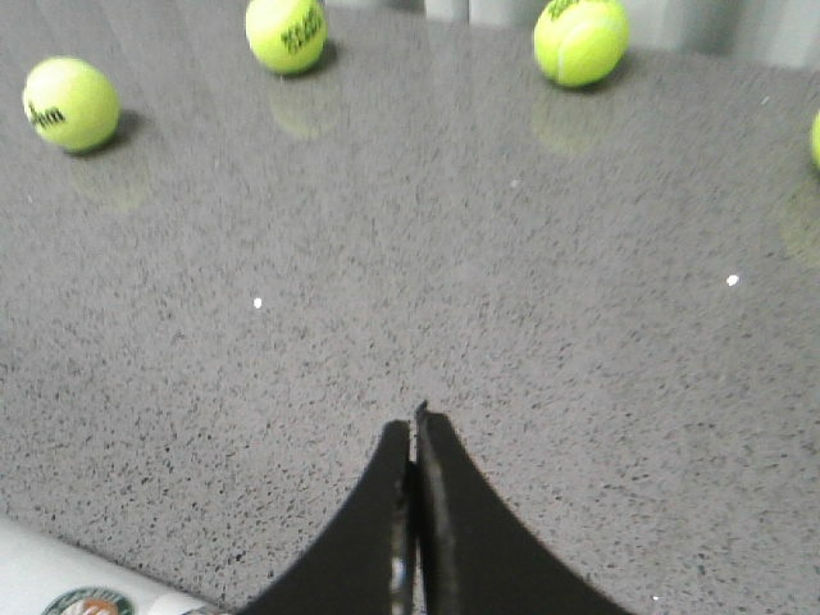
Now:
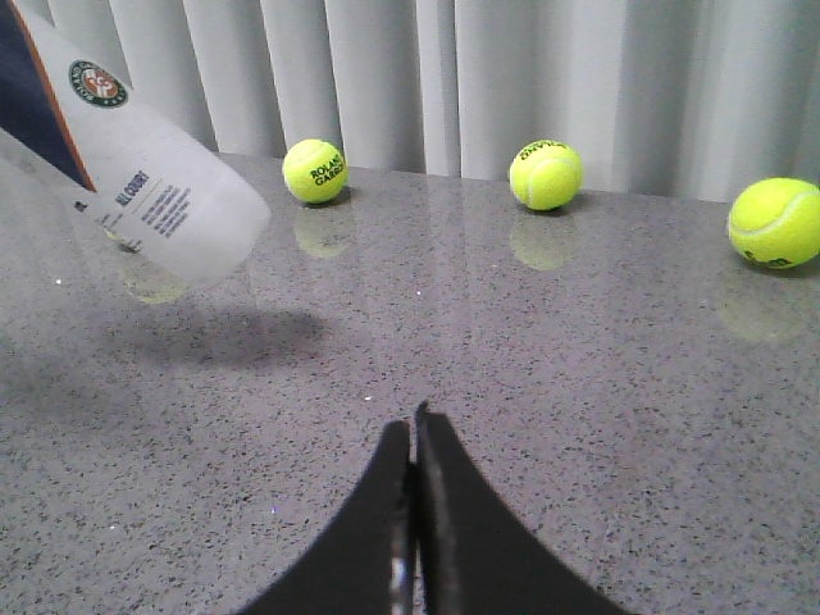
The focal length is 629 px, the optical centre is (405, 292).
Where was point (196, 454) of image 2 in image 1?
[178, 489]
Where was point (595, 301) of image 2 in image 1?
[638, 245]
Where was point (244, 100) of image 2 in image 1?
out of view
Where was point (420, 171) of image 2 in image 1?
[419, 10]
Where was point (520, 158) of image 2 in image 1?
[550, 15]
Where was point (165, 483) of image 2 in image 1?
[147, 535]
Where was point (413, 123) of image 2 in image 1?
out of view
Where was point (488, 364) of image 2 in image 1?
[510, 351]
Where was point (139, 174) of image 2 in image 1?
moved
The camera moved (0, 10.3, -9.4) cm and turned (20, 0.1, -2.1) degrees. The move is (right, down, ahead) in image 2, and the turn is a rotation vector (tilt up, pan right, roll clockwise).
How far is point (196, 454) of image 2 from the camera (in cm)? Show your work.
Match in image 1: (178, 489)
Lens distortion: small
Without the rotation = (178, 489) rotated by (-20, -0.1, 2.1) degrees = (119, 762)
Shift in y = 762 - 454 = 308 px
Pixels from centre = 762 - 292 = 470 px
Depth = (focal length · move down - pixels from centre · move ahead) / shift = (629 · 10.3 - 470 · (-9.4)) / 308 = (6478.7 - (-4418)) / 308 = 10896.7 / 308 = 35.4 cm
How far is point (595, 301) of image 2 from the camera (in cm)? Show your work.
Match in image 1: (638, 245)
Lens distortion: small
Without the rotation = (638, 245) rotated by (-20, -0.1, 2.1) degrees = (643, 478)
Shift in y = 478 - 301 = 177 px
Pixels from centre = 478 - 292 = 186 px
Depth = (focal length · move down - pixels from centre · move ahead) / shift = (629 · 10.3 - 186 · (-9.4)) / 177 = (6478.7 - (-1748.4)) / 177 = 8227.1 / 177 = 46.5 cm
